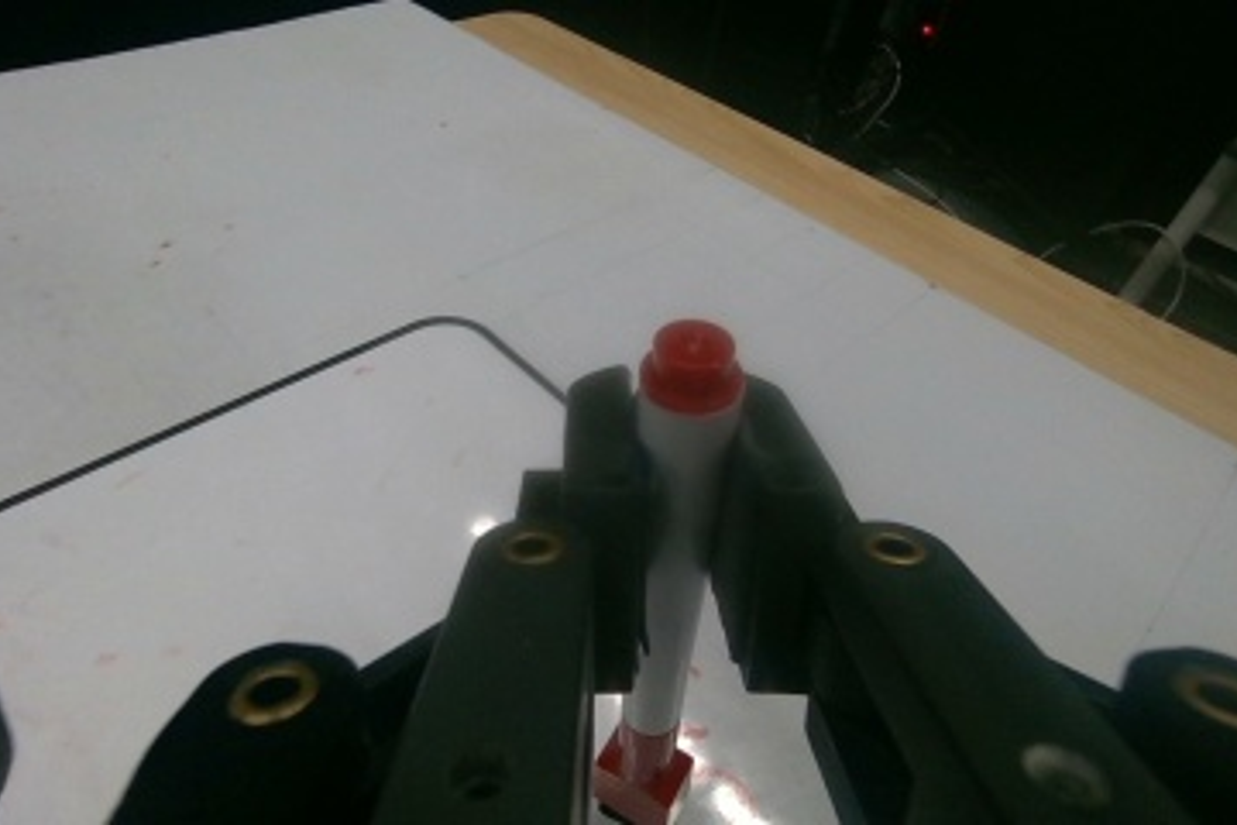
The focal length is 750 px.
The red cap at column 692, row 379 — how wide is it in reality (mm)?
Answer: ~11mm
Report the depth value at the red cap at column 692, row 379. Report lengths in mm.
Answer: ~83mm
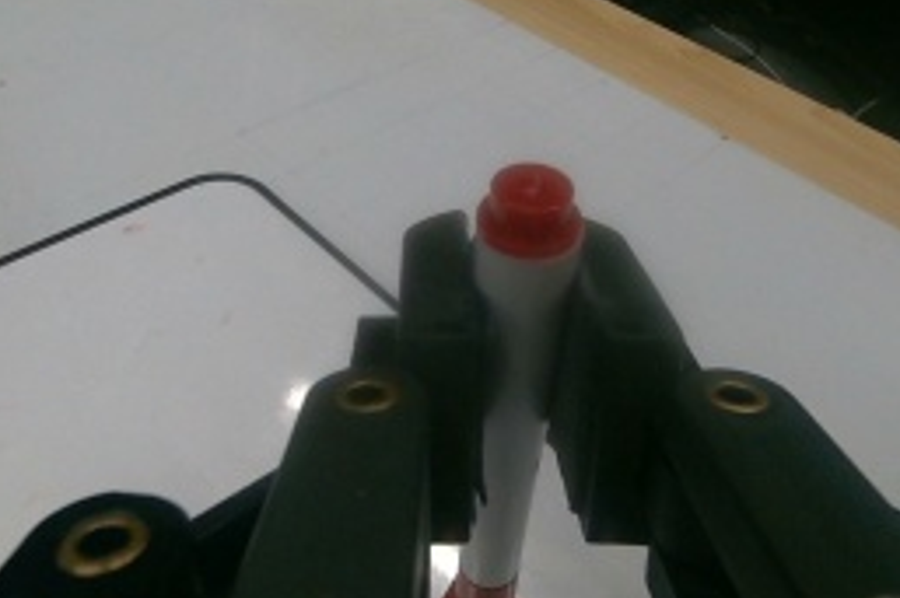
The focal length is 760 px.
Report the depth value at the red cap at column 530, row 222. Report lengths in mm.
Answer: ~82mm
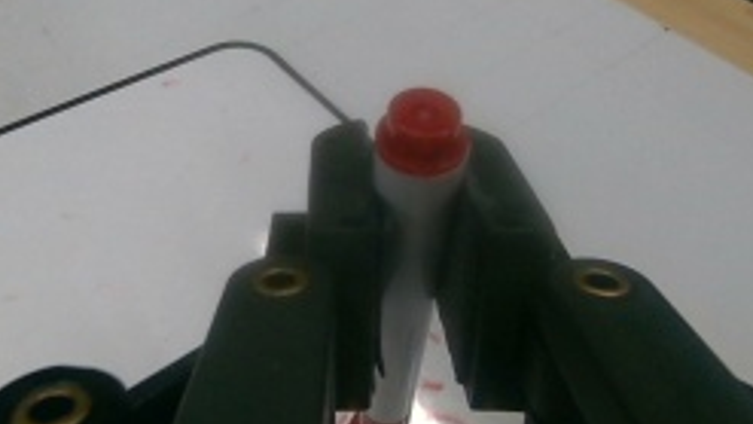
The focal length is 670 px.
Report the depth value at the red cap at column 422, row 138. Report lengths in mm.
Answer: ~83mm
